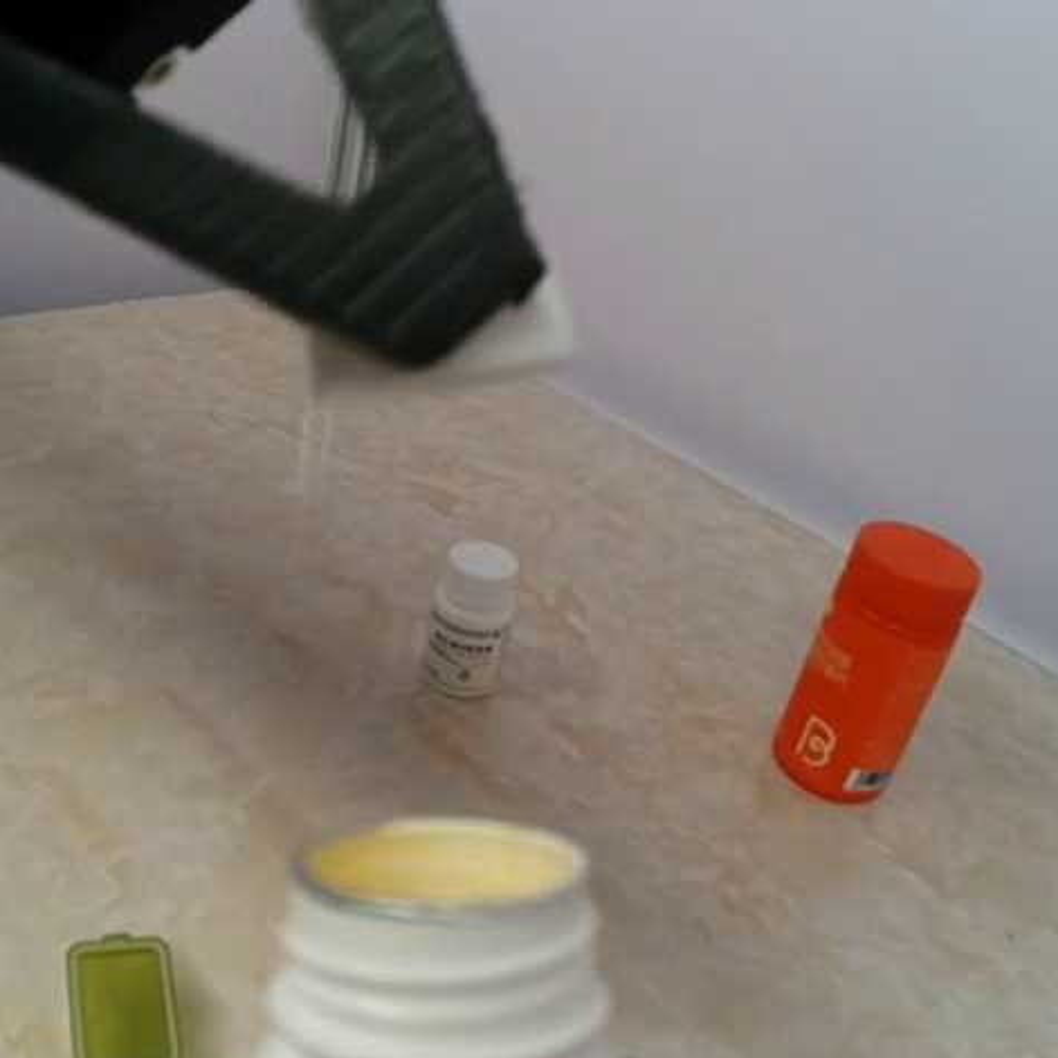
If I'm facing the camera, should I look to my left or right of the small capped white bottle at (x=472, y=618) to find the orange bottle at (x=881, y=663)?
left

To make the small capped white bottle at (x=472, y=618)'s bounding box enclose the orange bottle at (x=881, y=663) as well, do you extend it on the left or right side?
right

